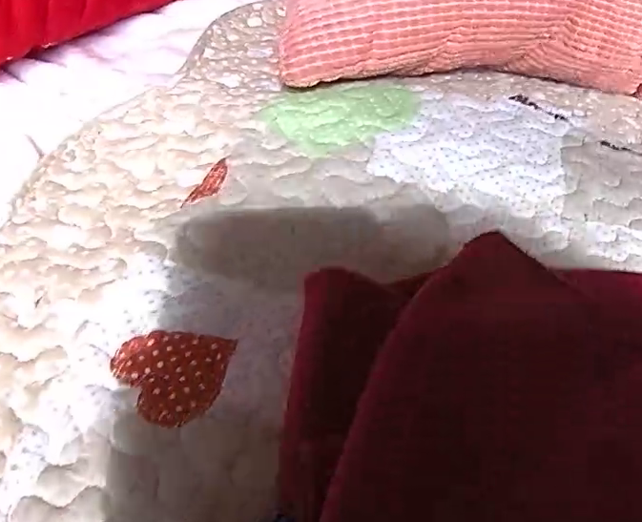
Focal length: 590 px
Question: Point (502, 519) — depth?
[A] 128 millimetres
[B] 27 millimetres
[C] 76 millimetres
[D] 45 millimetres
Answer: A

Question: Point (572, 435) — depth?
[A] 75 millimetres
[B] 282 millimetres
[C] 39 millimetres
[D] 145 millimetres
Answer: D

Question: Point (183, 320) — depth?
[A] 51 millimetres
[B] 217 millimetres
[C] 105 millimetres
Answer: B

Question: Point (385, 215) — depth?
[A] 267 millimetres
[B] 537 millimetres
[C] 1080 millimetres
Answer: A

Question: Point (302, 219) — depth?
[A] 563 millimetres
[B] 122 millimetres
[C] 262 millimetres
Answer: C

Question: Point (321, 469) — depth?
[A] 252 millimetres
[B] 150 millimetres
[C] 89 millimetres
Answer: B

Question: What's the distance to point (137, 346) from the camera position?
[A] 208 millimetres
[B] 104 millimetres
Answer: A

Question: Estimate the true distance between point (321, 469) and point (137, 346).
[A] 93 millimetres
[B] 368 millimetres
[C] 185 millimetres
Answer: A

